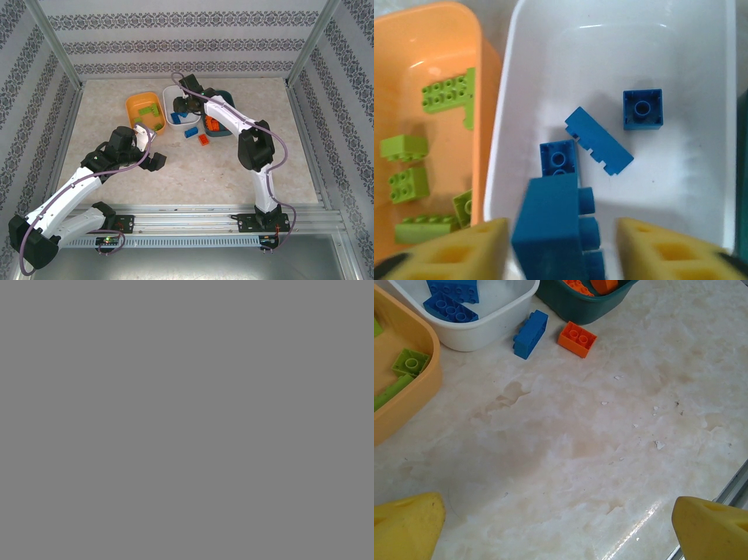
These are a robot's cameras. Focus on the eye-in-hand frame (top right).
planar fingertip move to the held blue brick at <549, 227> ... left by 0.5 cm, up by 1.1 cm
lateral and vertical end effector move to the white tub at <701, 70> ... right by 11.1 cm, up by 4.6 cm
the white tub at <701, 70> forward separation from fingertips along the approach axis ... 11.8 cm
